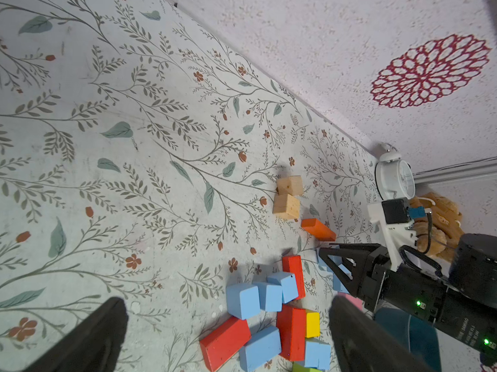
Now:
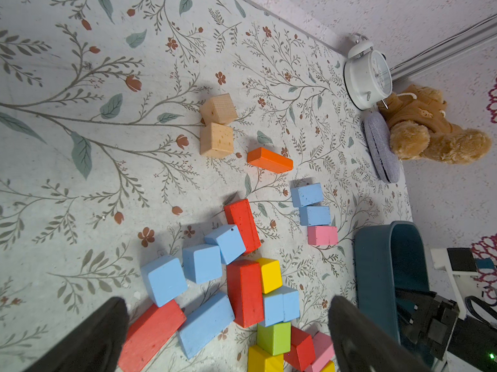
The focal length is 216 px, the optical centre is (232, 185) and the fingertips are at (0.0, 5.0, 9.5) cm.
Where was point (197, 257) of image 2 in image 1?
[268, 291]
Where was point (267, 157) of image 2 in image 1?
[319, 227]
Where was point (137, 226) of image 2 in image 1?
[228, 255]
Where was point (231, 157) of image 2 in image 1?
[291, 220]
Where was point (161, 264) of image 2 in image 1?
[245, 287]
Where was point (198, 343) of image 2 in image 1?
[254, 363]
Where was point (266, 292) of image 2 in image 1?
[308, 337]
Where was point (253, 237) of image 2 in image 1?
[301, 287]
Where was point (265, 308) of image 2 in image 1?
[306, 350]
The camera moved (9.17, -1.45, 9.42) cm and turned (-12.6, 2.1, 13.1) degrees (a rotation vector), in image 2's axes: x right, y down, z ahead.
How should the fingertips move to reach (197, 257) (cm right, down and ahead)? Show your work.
Same point in image 1: (268, 291)
Lens distortion: small
Without the rotation = (268, 291) rotated by (12.6, -2.1, -13.1) degrees = (274, 228)
Disparity in x = 274 - 197 = 77 px
Pixels from centre = 274 - 232 = 42 px
Depth = (focal length * move right - pixels from centre * move ahead) / disparity = (216 * 9.17 - 42 * 9.42) / 77 = (1980.72 - 395.64) / 77 = 1585.08 / 77 = 20.6 cm
Right of the camera: about -3.3 cm
Down from the camera: about 6.4 cm
From the fingertips = (right, down, depth) - fingertips = (-3.3, 6.4, 20.6) - (0.0, 5.0, 9.5) = (-3.3, 1.4, 11.1) cm
Between the fingers? no
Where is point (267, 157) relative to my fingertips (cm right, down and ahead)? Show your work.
Same point in image 1: (319, 227)
Lens distortion: small
Without the rotation = (319, 227) rotated by (12.6, -2.1, -13.1) degrees = (311, 160)
Disparity in x = 311 - 267 = 44 px
Pixels from centre = 311 - 232 = 79 px
Depth = (focal length * move right - pixels from centre * move ahead) / disparity = (216 * 9.17 - 79 * 9.42) / 44 = (1980.72 - 744.18) / 44 = 1236.54 / 44 = 28.1 cm
Right of the camera: about 4.6 cm
Down from the camera: about -3.5 cm
From the fingertips = (right, down, depth) - fingertips = (4.6, -3.5, 28.1) - (0.0, 5.0, 9.5) = (4.6, -8.5, 18.6) cm
Between the fingers? no
